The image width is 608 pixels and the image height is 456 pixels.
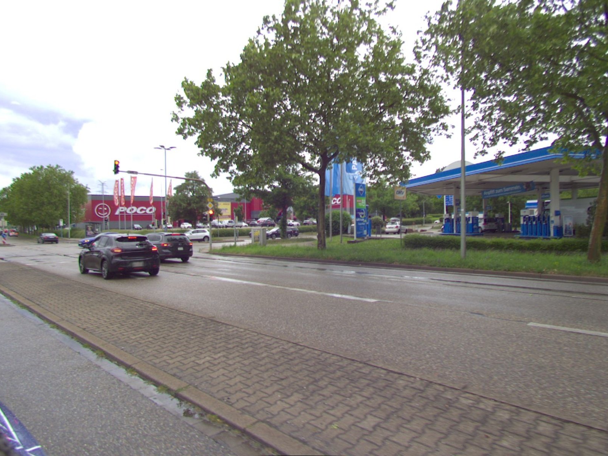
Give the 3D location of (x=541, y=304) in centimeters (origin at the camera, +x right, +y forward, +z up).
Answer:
(472, 755, -147)

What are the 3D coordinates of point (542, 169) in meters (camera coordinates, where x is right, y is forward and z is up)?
(15.98, 25.44, 3.82)

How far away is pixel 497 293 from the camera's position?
29.7 feet

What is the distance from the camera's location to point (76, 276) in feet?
43.8

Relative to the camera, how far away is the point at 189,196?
56.3 meters

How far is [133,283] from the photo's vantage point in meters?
11.4

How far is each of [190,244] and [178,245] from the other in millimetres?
640

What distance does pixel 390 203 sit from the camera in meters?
56.9

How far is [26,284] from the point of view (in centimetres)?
1098

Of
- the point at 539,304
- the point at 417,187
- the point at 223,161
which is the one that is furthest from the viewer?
the point at 417,187

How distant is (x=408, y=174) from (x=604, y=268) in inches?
398

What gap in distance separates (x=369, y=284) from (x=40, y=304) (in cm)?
789

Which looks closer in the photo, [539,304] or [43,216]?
[539,304]

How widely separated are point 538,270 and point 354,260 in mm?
7157

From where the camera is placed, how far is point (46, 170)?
239ft

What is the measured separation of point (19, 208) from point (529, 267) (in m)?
83.6

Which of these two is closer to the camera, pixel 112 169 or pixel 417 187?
pixel 112 169

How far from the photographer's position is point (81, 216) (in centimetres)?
7790

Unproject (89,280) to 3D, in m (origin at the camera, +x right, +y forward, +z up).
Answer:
(-6.90, 12.22, -1.64)

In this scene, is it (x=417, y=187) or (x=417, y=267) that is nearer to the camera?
(x=417, y=267)

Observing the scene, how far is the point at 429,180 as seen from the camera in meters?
32.2

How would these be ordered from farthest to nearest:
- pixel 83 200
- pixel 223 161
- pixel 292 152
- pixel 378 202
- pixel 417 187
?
pixel 83 200 > pixel 378 202 > pixel 417 187 > pixel 223 161 > pixel 292 152

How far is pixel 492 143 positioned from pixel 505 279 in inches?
264
